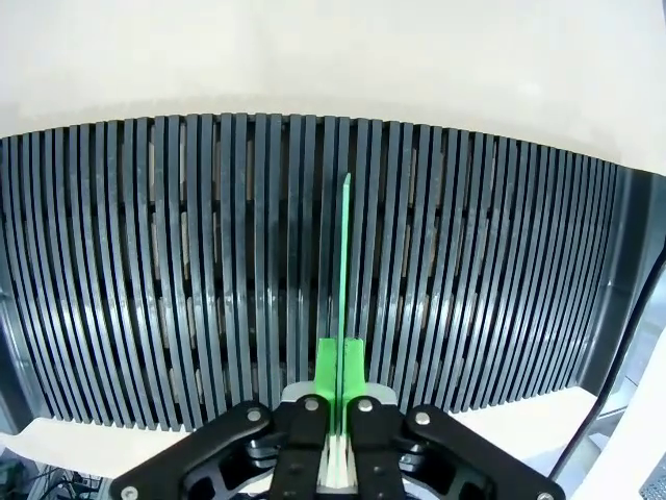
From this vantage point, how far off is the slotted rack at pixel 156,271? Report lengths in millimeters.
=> 175 millimeters
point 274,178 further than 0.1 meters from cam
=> Yes
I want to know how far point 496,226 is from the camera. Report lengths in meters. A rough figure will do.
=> 0.20 meters
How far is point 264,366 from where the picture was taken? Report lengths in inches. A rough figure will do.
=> 8 inches
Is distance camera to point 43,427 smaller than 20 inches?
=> Yes
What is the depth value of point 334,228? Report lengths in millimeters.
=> 180 millimeters
